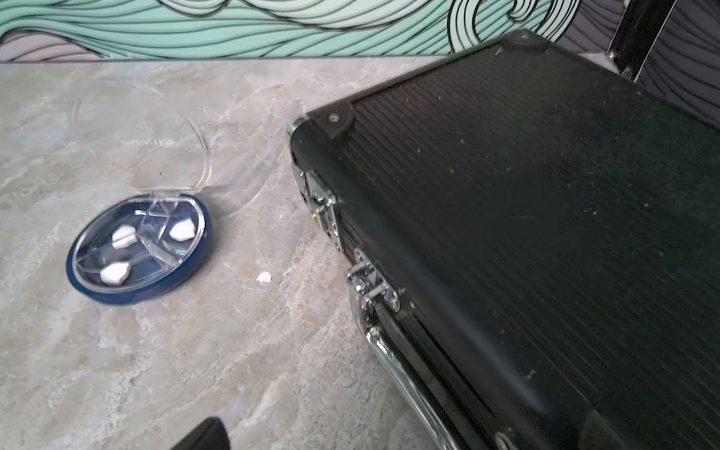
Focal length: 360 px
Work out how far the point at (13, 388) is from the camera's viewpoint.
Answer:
18.5 cm
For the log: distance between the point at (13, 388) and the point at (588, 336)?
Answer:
25.5 cm
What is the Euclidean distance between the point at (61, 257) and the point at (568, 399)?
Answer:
27.5 cm
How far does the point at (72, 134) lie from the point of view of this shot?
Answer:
31.0 cm
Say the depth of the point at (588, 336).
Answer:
12.2 cm
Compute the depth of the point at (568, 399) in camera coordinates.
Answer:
11.0 cm
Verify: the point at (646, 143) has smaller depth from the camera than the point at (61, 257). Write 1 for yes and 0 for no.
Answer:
1
